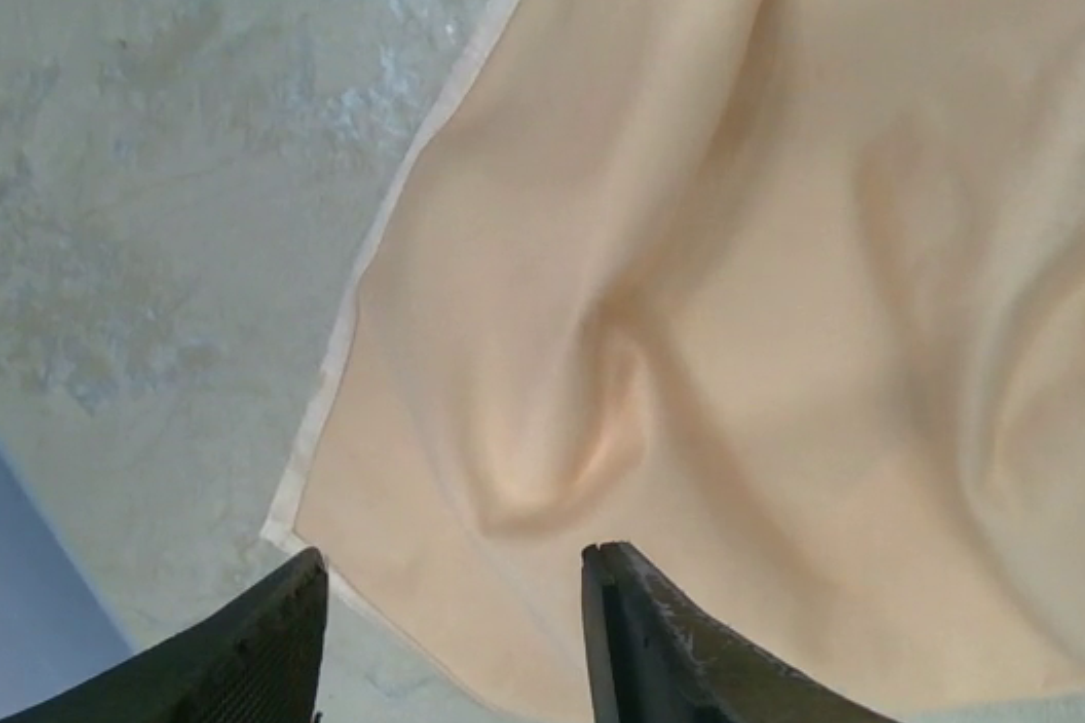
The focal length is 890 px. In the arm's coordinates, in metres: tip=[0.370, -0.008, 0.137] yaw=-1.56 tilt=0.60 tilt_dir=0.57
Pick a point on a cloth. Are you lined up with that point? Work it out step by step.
Cloth: pixel (862, 296)
Where the gripper would land if lowered straight down: (623, 377)
Gap right in the picture ≈ 0.060 m
Gap up in the picture ≈ 0.026 m
Picture right, in the arm's axes = (cos(yaw), sin(yaw)) = (cos(-1.56), sin(-1.56)) = (0.011, -1.000)
Picture up, in the arm's axes = (-sin(yaw), cos(yaw)) = (1.000, 0.011)
Move = gap right × picture right + gap up × picture up = 0.060 × (0.011, -1.000) + 0.026 × (1.000, 0.011) = (0.027, -0.060) m
New position = tip + move = (0.370, -0.008) + (0.027, -0.060) = (0.397, -0.068) m
Length of the move = √(0.027² + (-0.060)²) = 0.066 m
Lined up (within 0.02 m)? 0.066 ≥ 0.02, so no
